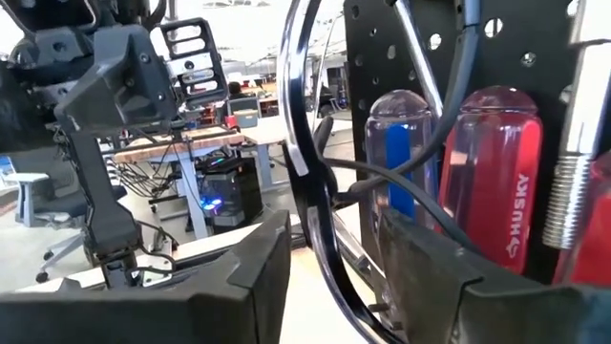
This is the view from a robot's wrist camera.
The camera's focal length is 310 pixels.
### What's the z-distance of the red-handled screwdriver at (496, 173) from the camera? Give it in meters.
Maybe 0.107 meters.

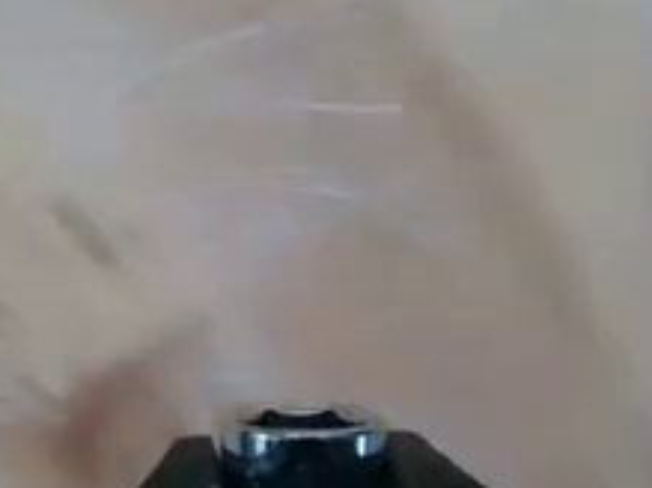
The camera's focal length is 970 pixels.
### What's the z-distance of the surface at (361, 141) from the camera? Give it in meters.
Maybe 0.164 meters.

